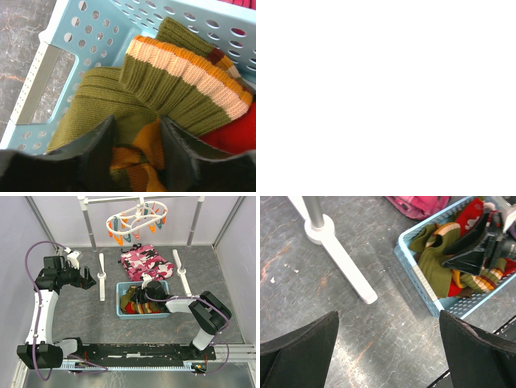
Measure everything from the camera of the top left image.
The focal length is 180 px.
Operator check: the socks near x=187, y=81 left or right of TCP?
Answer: right
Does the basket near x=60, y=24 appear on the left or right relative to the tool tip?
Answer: left
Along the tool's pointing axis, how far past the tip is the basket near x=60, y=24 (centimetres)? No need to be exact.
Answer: about 6 centimetres
